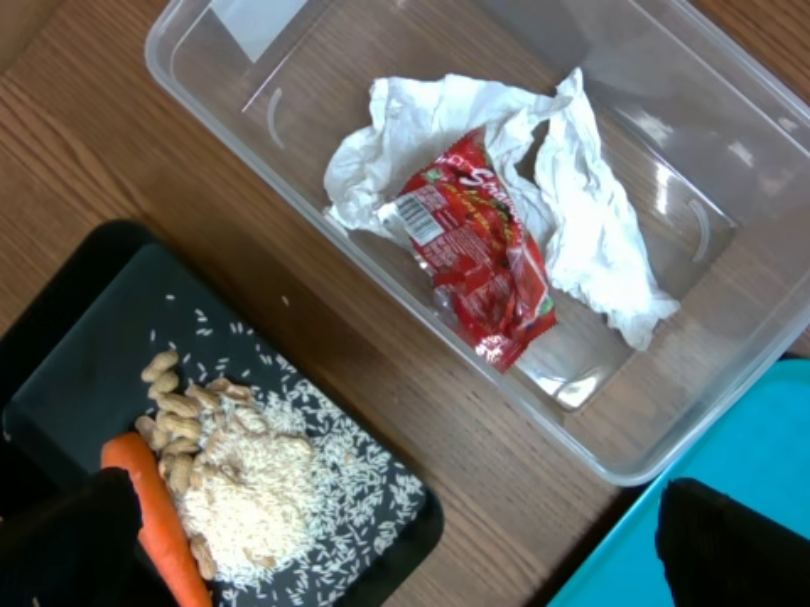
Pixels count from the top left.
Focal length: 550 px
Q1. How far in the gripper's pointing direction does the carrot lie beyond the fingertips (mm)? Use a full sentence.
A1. The forward offset of the carrot from the gripper's fingertips along the gripper's axis is 187 mm.

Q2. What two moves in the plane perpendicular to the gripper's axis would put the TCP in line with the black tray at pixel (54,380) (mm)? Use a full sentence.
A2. To line the gripper up with the black tray at pixel (54,380) in its own frame, it should move 227 mm to the left and 130 mm down.

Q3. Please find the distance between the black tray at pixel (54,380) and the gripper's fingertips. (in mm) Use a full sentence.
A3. The black tray sits 347 mm from the gripper's fingertips.

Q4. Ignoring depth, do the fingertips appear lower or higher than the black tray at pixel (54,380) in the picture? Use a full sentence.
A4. The fingertips are lower in the picture.

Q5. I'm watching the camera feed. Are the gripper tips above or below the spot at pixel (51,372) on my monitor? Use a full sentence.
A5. The gripper tips appear below the spot at pixel (51,372) in the image.

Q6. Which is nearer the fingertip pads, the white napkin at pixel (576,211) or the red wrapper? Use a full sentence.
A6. Of the white napkin and the red wrapper, the one the claw is nearest to is the red wrapper.

